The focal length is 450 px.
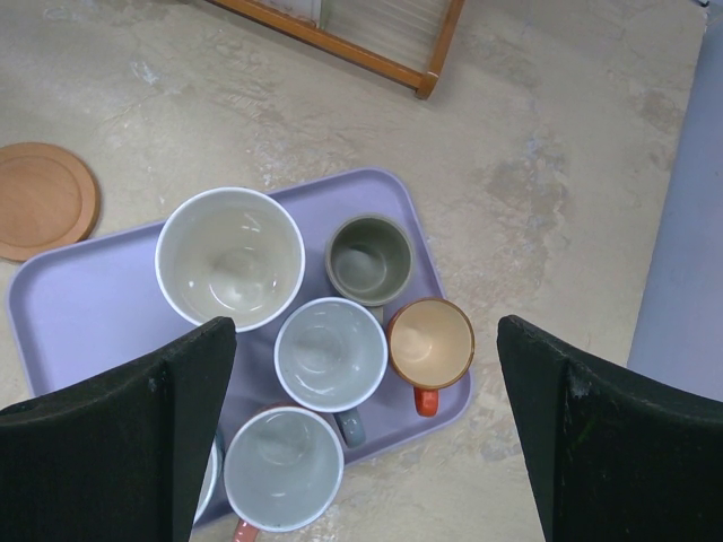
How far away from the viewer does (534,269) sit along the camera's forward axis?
40.4cm

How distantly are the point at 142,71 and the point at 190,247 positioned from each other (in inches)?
7.50

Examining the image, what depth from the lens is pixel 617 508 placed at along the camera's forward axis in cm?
7.9

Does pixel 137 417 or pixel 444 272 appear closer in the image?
pixel 137 417

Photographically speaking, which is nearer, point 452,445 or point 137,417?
point 137,417

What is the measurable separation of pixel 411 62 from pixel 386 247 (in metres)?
0.19

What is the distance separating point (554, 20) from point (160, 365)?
0.51 metres

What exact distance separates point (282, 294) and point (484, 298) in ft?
0.62

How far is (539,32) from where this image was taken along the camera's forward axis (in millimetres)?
443

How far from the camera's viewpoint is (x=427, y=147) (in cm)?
39.9

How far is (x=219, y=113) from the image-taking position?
36.6 centimetres

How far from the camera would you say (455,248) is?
391 millimetres

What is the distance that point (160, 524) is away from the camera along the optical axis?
0.318 ft

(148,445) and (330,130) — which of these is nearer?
(148,445)

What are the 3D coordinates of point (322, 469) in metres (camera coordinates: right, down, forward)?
(-0.030, 0.124, 0.285)

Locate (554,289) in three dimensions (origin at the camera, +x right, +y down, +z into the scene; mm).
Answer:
(170, 12, 405)

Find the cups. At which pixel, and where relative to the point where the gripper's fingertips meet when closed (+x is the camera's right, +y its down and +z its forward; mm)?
[229, 258], offset (-97, -29, 163)

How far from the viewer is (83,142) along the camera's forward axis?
0.34m
